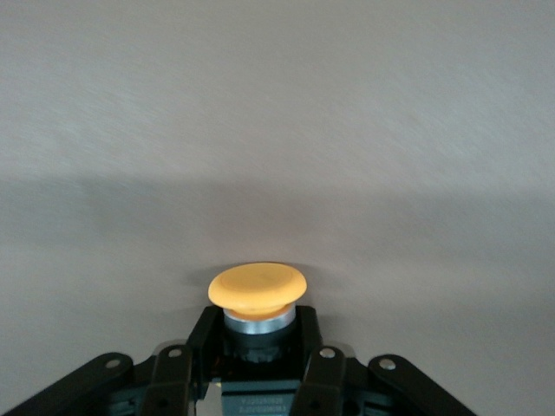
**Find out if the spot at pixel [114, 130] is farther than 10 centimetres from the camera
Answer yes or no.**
Yes

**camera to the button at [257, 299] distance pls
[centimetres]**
12.1

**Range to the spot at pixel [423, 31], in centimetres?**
13.6

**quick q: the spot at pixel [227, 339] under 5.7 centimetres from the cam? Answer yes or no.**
No

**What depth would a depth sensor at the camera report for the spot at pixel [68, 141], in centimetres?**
14.6

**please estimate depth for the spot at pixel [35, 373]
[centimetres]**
16.1

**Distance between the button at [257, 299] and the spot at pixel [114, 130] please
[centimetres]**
9.6

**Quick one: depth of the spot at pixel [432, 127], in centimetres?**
14.0

